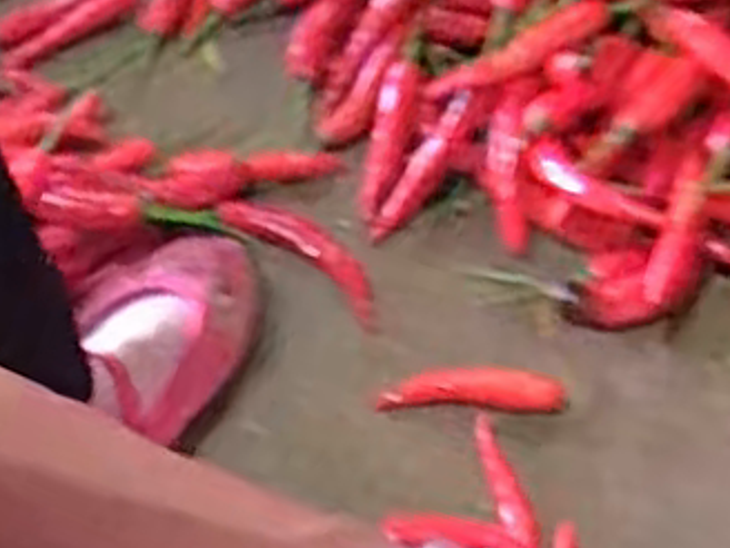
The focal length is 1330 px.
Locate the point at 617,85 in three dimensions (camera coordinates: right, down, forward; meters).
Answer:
(0.143, -0.107, 0.761)

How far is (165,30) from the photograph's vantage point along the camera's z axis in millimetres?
907

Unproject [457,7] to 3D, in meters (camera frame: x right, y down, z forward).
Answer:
(0.060, -0.172, 0.862)

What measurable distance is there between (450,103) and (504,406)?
0.194 meters

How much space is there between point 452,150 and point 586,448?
0.652 feet

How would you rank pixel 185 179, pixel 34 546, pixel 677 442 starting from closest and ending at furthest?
pixel 34 546
pixel 677 442
pixel 185 179

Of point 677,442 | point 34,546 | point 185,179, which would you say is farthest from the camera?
point 185,179

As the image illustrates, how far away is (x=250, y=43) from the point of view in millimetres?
885

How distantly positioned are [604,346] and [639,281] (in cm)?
4.2

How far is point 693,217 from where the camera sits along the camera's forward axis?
0.725 m

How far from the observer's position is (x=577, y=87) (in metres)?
0.771

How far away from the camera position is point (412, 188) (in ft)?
2.663

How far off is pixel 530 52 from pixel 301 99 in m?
0.153

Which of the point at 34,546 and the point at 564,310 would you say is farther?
the point at 564,310

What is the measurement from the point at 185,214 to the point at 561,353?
232 millimetres

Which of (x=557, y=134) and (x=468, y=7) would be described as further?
(x=468, y=7)

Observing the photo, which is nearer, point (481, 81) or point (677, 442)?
point (677, 442)

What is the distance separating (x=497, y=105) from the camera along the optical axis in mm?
792

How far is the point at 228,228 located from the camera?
0.788 meters

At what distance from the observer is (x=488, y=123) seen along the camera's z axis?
783 millimetres

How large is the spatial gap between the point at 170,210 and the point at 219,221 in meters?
0.030

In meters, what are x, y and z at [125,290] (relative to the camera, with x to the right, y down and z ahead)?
(-0.133, 0.009, 0.737)

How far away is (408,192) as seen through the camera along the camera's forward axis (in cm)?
81.1
